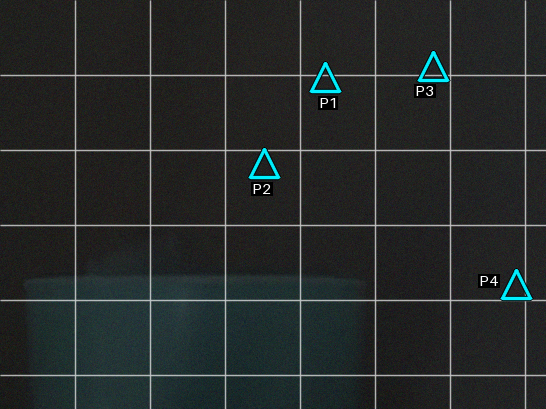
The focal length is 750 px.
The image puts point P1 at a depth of 9.4 inches.
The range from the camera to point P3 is 9.3 inches.
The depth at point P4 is 8.3 inches.
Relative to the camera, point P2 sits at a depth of 9.1 inches.
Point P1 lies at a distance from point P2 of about 1.3 inches.
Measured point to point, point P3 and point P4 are 2.8 inches apart.
